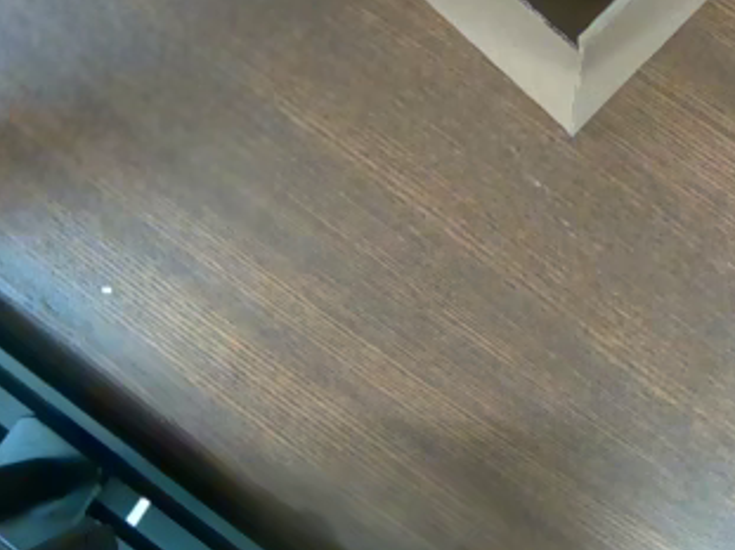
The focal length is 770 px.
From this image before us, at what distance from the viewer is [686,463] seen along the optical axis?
0.988ft

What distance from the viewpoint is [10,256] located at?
1.256ft

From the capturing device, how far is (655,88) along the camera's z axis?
316 millimetres

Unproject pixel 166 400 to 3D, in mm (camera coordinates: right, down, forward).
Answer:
(-87, 56, 359)

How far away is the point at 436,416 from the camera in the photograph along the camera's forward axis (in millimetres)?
329

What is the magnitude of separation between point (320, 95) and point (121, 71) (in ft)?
0.313

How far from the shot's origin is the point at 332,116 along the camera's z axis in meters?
0.351

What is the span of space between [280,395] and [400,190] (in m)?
0.104

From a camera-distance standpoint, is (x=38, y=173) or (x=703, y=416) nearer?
(x=703, y=416)

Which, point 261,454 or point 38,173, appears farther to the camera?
point 38,173

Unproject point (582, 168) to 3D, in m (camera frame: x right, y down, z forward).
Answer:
(0.093, -0.046, 0.321)

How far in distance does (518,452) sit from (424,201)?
0.379ft

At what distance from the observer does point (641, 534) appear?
0.304 meters

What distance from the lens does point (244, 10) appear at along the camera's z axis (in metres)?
0.365

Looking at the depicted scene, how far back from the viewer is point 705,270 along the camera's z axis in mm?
305

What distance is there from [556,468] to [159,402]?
6.99 inches

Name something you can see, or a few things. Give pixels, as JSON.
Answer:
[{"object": "box", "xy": [670, 1]}]

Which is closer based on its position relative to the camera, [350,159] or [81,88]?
[350,159]
